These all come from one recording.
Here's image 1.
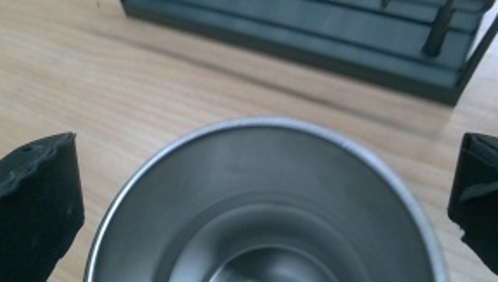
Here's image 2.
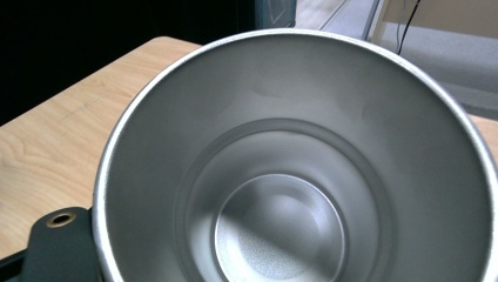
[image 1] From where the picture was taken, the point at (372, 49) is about 207 mm away.
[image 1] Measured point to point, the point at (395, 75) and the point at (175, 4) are 150 mm apart.
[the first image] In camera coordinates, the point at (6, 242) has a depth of 61 mm.
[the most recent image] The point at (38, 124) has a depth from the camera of 389 mm.
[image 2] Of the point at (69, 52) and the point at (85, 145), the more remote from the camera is the point at (69, 52).
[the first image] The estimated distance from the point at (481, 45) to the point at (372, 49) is 52 mm.
